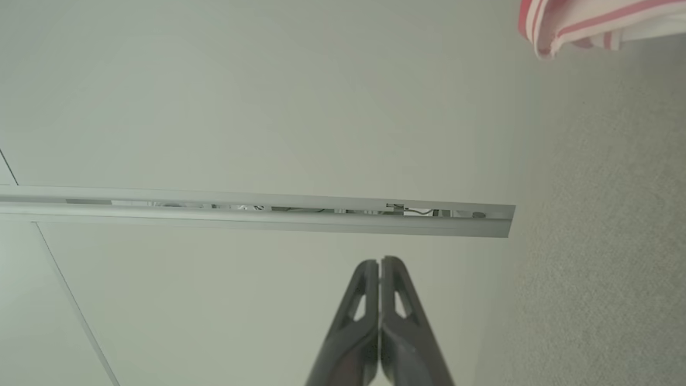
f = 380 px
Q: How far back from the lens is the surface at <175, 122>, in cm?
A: 48.6 centimeters
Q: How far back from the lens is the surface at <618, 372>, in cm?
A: 19.5 centimeters
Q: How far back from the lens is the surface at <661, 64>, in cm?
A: 17.7 centimeters
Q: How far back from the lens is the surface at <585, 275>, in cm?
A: 23.8 centimeters
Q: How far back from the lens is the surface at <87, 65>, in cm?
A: 46.2 centimeters
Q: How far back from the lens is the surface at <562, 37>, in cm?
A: 17.4 centimeters
